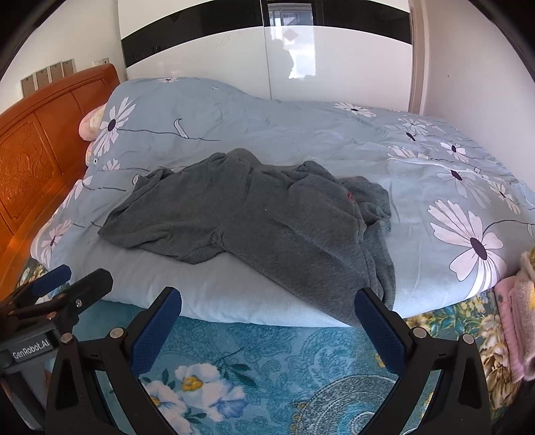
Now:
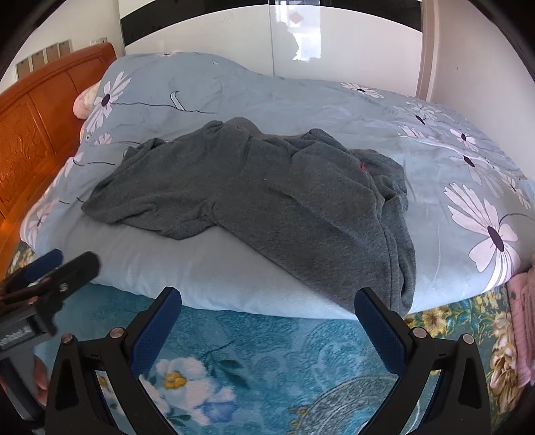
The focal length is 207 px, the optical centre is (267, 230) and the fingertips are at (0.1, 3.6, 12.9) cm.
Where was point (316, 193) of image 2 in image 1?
[308, 223]
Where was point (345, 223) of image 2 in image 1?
[332, 248]
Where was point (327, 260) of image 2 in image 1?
[318, 279]
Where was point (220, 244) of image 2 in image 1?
[229, 268]
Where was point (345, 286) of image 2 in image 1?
[333, 299]
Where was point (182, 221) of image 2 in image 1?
[196, 248]
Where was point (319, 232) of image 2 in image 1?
[311, 256]
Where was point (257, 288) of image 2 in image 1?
[261, 302]
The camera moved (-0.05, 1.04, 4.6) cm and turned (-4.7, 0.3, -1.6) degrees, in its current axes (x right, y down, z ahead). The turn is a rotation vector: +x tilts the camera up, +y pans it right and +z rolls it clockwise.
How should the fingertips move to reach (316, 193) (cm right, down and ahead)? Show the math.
Match in image 1: (308, 223)
Lens distortion: small
With the camera's turn undone = (308, 223) rotated by (4.7, -0.3, 1.6) degrees = (308, 207)
Disparity in y = 207 - 193 = 14 px
Pixels from centre = 207 - 230 = -23 px
Depth = (focal length · move down - pixels from centre · move ahead) / disparity = (207 · 1.04 - (-23) · 4.6) / 14 = (215.28 - (-105.8)) / 14 = 321.08 / 14 = 22.9 cm
Right of the camera ≈ 5.6 cm
Down from the camera ≈ -4.3 cm
From the fingertips = (right, down, depth) - fingertips = (5.6, -4.3, 22.9) - (0.1, 3.6, 12.9) = (5.5, -7.9, 10.0) cm
Between the fingers? no
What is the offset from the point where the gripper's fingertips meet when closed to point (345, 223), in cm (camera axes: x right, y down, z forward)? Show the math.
Match in image 1: (332, 248)
Lens distortion: small
With the camera's turn undone = (332, 248) rotated by (4.7, -0.3, 1.6) degrees = (330, 233)
Disparity in x = 330 - 345 = -15 px
Pixels from centre = 330 - 267 = 63 px
Depth = (focal length · move right - pixels from centre · move ahead) / disparity = (207 · (-0.05) - 63 · 4.6) / (-15) = (-10.35 - 289.8) / (-15) = -300.15 / (-15) = 20.0 cm
Right of the camera ≈ 7.9 cm
Down from the camera ≈ -0.7 cm
From the fingertips = (right, down, depth) - fingertips = (7.9, -0.7, 20.0) - (0.1, 3.6, 12.9) = (7.8, -4.3, 7.1) cm
Between the fingers? no
